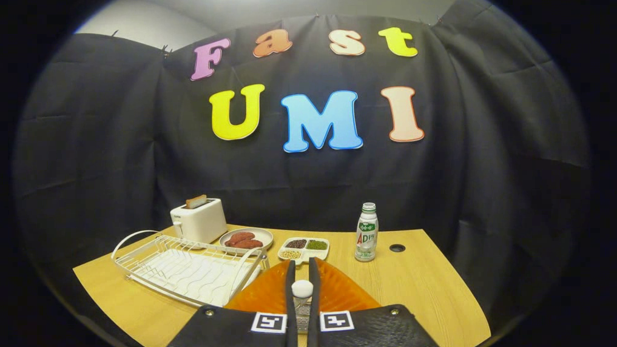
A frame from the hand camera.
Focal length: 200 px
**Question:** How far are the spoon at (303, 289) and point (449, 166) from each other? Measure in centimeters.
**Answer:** About 86.5 cm.

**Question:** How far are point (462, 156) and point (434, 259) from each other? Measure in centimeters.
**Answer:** About 54.7 cm.

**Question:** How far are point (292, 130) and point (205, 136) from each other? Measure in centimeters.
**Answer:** About 42.6 cm.

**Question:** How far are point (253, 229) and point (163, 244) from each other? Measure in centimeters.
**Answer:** About 35.7 cm.

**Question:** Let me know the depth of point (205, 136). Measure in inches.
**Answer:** The camera is 33.1 in from point (205, 136).

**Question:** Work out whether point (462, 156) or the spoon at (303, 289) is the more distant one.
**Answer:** Point (462, 156) is farther.

